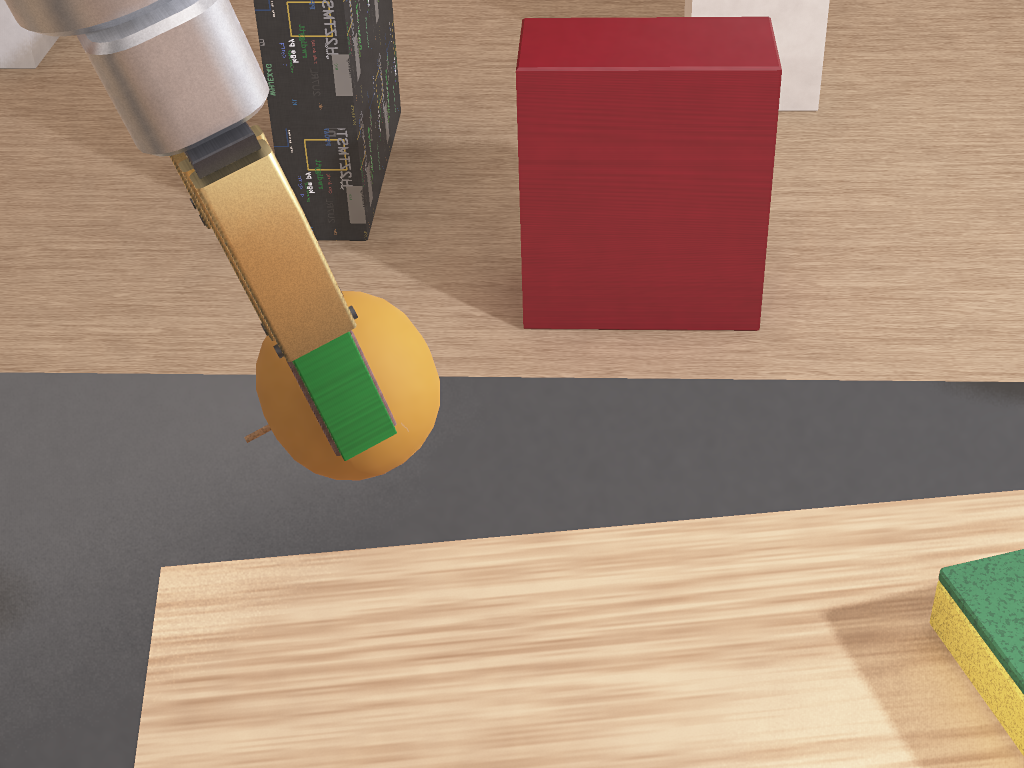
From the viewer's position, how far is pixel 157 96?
0.417 metres

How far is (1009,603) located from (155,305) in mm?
1979

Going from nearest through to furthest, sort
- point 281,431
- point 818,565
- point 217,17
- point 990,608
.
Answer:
1. point 217,17
2. point 281,431
3. point 990,608
4. point 818,565

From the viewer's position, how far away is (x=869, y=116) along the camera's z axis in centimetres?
287.2

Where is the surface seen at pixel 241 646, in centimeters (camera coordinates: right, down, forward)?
(-11.8, 11.4, 63.7)

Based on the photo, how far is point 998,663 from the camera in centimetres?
58.2

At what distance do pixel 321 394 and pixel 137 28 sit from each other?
0.446ft

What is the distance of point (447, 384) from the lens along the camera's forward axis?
78.7cm

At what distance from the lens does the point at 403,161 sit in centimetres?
277.8

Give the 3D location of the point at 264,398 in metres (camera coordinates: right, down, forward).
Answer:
(-0.090, 0.005, 0.530)

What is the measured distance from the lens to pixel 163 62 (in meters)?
0.413

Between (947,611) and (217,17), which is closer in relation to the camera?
(217,17)

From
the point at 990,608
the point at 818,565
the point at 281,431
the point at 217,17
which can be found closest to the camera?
the point at 217,17

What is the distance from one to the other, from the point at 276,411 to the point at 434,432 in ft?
0.766

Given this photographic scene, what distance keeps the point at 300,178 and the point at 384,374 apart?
6.602 feet

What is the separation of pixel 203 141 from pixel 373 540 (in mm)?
297

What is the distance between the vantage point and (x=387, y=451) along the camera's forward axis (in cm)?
52.9

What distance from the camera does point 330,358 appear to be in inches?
18.96

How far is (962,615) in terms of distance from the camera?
1.980 ft

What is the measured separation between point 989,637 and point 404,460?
24.6 cm

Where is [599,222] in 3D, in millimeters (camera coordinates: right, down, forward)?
(131, -242, 2185)

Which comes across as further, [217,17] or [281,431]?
[281,431]
